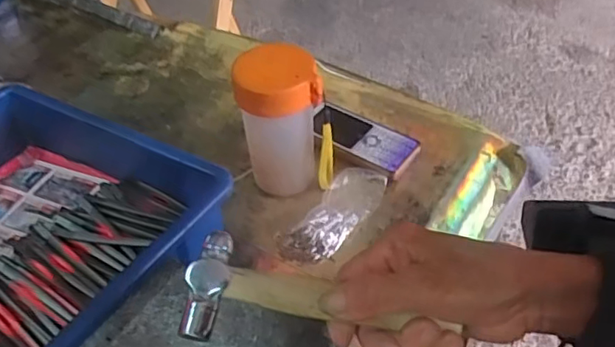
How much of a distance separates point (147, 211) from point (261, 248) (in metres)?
0.105

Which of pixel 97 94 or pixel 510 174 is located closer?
pixel 510 174

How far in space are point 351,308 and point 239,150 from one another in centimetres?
32.0

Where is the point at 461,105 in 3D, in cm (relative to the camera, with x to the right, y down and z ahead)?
(39.7, -17.6, 148.4)

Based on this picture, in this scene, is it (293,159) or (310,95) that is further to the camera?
(293,159)

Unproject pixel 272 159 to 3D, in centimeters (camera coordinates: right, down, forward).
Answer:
(-3.2, -1.2, 52.2)

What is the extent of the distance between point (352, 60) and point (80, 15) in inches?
37.99

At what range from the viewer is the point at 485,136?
595 mm

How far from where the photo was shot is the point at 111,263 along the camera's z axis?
0.452 metres

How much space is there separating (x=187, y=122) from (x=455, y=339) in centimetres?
41.0

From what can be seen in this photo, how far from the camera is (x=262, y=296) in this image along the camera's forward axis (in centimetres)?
32.0

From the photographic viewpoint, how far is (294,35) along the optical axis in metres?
1.773

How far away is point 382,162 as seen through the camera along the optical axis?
1.809 ft

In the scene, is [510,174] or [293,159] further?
[510,174]

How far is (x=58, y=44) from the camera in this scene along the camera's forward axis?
74.6 centimetres

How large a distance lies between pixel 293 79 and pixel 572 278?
0.260 m

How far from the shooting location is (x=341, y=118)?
60.4 cm

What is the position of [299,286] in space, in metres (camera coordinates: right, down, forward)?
(-0.004, 0.064, 0.323)

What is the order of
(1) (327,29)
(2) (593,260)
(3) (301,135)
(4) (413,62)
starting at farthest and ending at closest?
(1) (327,29) → (4) (413,62) → (3) (301,135) → (2) (593,260)

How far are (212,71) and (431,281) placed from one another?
48.2 centimetres

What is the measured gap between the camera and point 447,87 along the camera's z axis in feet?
5.075

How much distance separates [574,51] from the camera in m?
1.621

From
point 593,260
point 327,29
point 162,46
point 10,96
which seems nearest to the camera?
point 593,260
